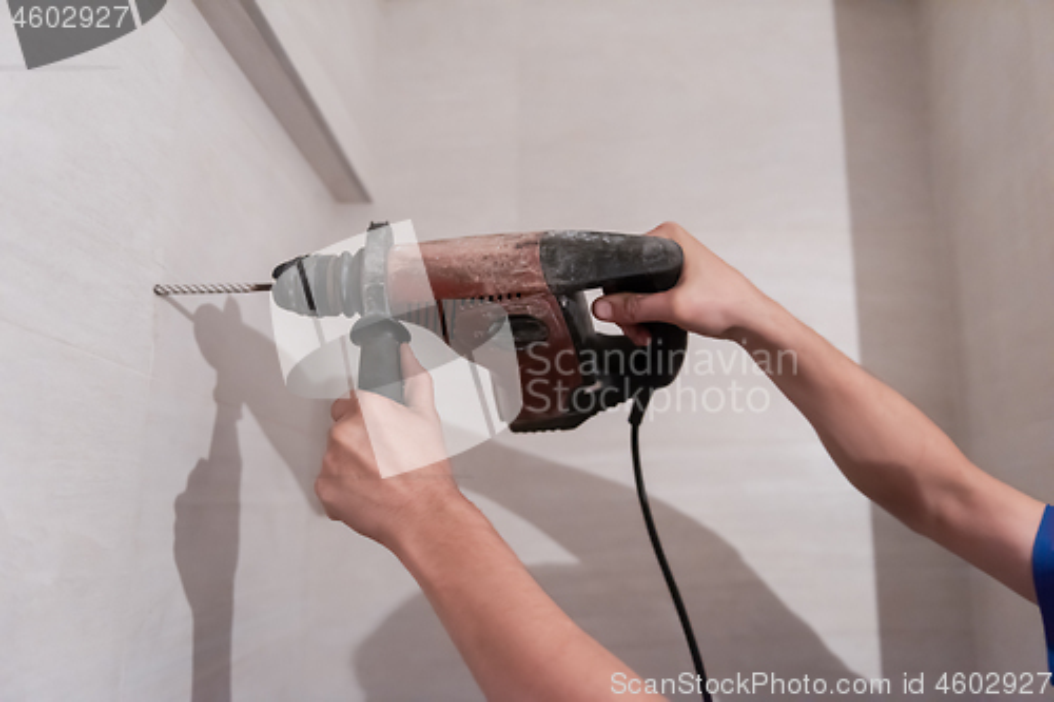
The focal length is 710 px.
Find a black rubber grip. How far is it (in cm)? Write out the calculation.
Position in the image: (380, 355)
Edges: (376, 317), (386, 397)
Size in the image = sqrt((386 - 376)^2 + (397 - 317)^2) = 81 px
True size: about 6.7 cm
Distance from the camera = focal length * true size / size in the image = 710 * 6.7 / 81 = 58.7 cm
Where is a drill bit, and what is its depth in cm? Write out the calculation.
Position in the image: (211, 289)
Edges: (154, 289), (270, 285)
Size in the image = sqrt((270 - 154)^2 + (289 - 285)^2) = 116 px
True size: about 10.0 cm
Distance from the camera = focal length * true size / size in the image = 710 * 10.0 / 116 = 61.2 cm
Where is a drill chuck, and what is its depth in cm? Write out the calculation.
Position in the image: (319, 285)
Edges: (272, 287), (359, 283)
Size in the image = sqrt((359 - 272)^2 + (287 - 283)^2) = 87 px
True size: about 7.3 cm
Distance from the camera = focal length * true size / size in the image = 710 * 7.3 / 87 = 59.6 cm
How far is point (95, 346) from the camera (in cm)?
53.3
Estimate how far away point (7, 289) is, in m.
0.462
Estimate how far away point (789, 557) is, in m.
0.911
